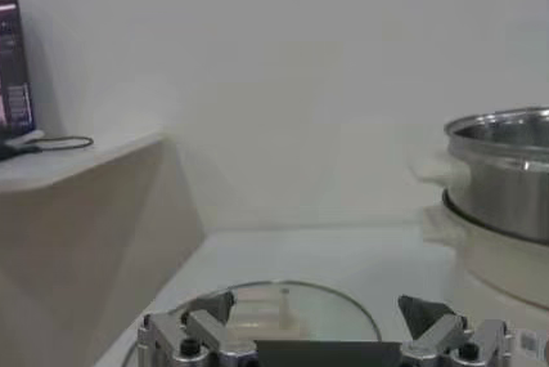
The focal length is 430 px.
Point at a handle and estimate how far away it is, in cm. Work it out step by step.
Position in the image: (444, 232)
Endpoints: (438, 244), (446, 210)
Size in pixels = √((446 − 438)² + (244 − 210)²) = 35 px
True size ≈ 3.4 cm
Depth = focal length × true size / size in pixels = 430 × 3.4 / 35 = 41.8 cm
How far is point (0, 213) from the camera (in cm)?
91.9
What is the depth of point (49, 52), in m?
0.812
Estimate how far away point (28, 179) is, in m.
0.490
